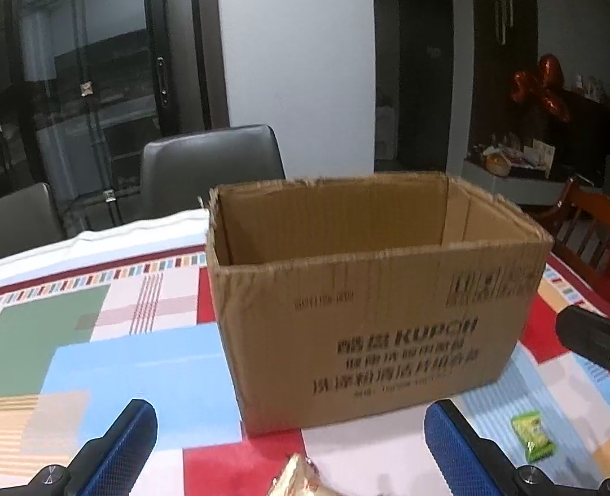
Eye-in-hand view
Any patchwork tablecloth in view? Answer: yes
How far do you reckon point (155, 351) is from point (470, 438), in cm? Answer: Going straight from point (155, 351) to point (470, 438) covers 32 cm.
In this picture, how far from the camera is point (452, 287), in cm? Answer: Measured from the camera, point (452, 287) is 20 cm away.
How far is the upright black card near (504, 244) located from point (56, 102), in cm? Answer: I don't see any upright black card in this image.
